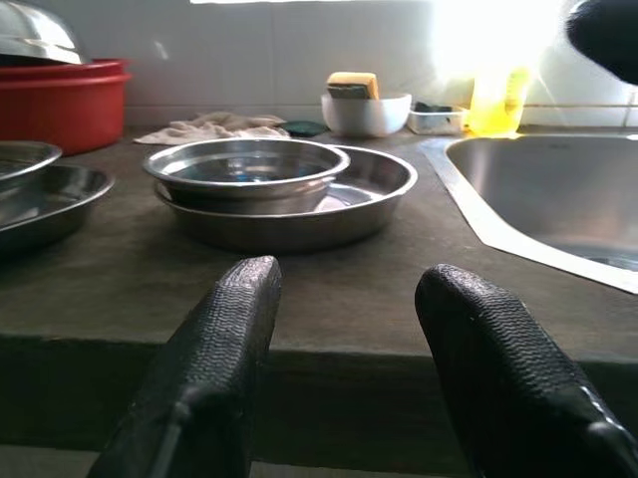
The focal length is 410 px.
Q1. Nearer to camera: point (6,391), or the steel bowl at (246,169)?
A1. Point (6,391).

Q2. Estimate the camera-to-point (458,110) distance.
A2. Approximately 64.4 cm.

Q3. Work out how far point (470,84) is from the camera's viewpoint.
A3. Approximately 65.6 cm.

